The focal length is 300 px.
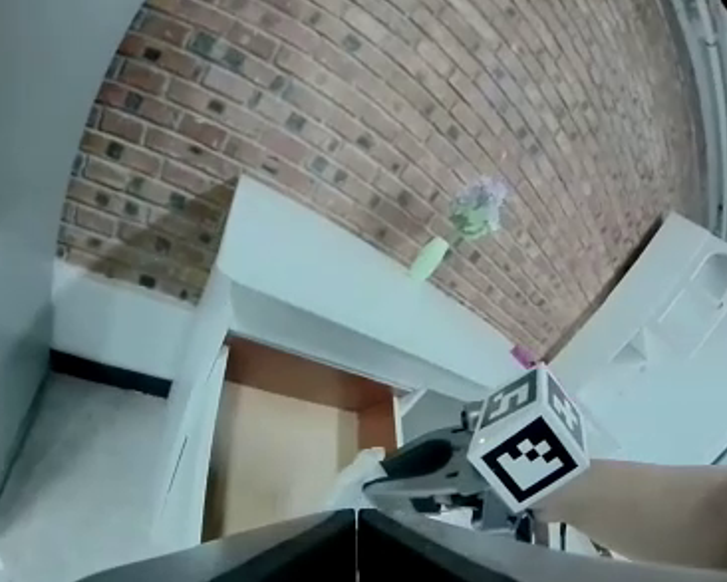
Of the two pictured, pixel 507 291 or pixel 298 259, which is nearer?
pixel 298 259

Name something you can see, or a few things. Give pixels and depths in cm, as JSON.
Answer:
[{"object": "drawer", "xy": [267, 457], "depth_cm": 38.4}]

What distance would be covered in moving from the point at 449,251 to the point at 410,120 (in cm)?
47.3

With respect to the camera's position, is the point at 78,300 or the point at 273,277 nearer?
the point at 273,277

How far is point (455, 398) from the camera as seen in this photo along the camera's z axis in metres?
0.532

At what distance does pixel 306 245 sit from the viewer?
0.431m

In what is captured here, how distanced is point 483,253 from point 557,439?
1108 millimetres

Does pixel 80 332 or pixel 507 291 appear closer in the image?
pixel 80 332

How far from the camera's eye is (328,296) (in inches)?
11.73

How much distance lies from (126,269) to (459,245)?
1.099 m

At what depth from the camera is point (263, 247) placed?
306 millimetres

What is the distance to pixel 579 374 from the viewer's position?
1490mm

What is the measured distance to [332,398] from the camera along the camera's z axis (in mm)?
488

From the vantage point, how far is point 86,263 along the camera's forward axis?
2.239ft

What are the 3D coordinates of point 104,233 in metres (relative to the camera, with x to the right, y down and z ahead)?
(-0.695, -0.193, 0.679)

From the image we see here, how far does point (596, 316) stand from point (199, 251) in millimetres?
2009

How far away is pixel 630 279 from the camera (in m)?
1.467

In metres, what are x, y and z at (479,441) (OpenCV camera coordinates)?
(0.078, 0.096, 0.172)
